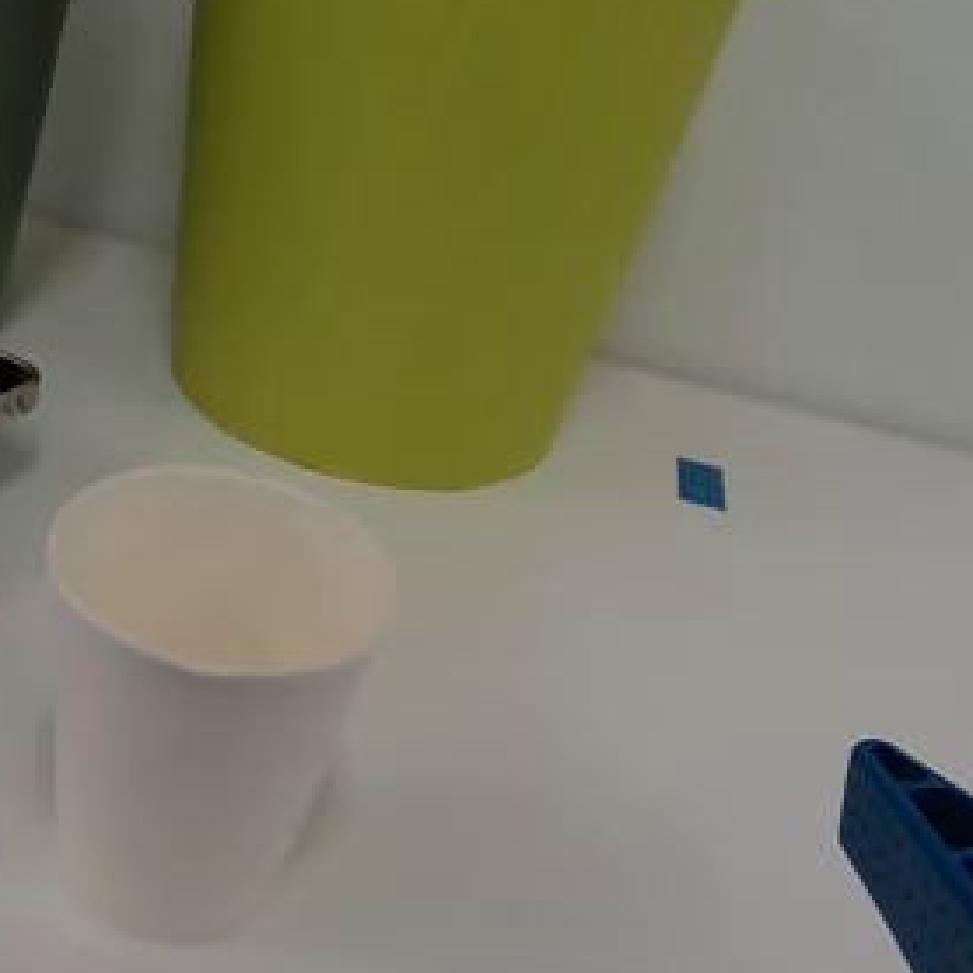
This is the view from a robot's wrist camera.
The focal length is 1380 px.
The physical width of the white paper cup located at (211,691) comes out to 6.0 centimetres.
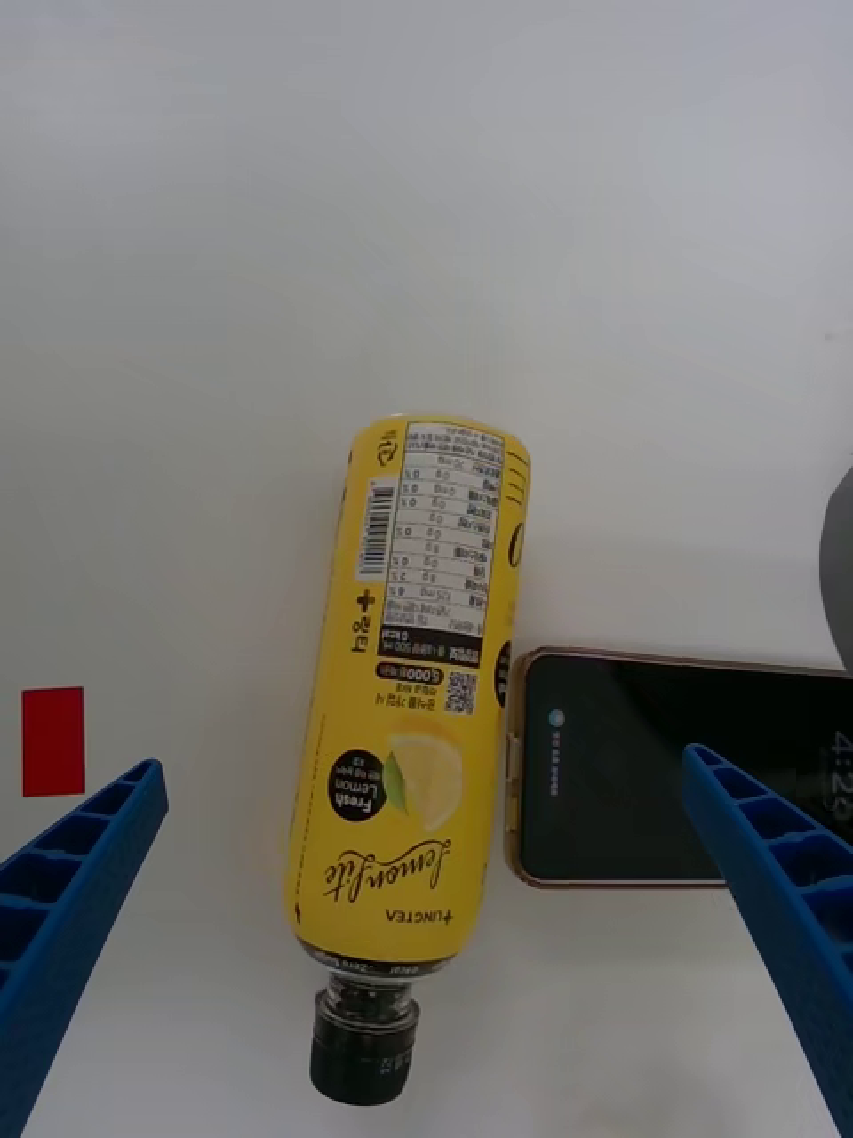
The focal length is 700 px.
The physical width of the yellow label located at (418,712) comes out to 5.8 centimetres.
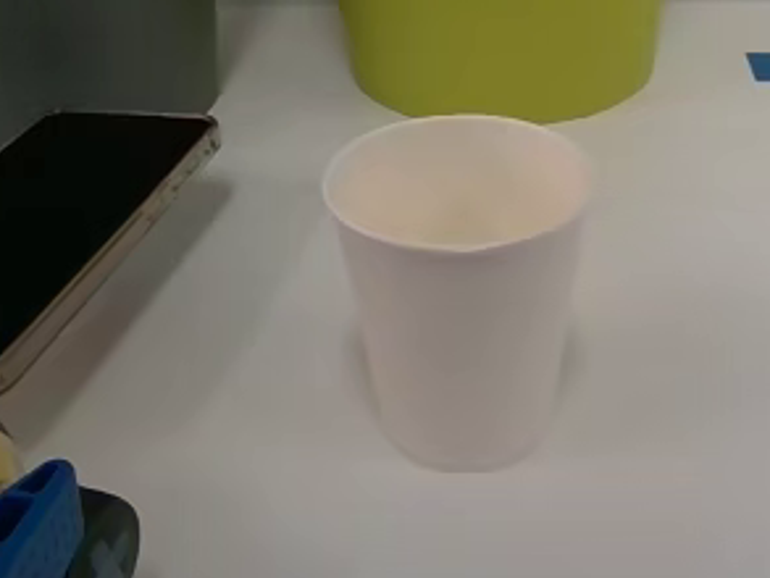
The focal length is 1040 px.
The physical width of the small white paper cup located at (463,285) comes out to 5.7 centimetres.
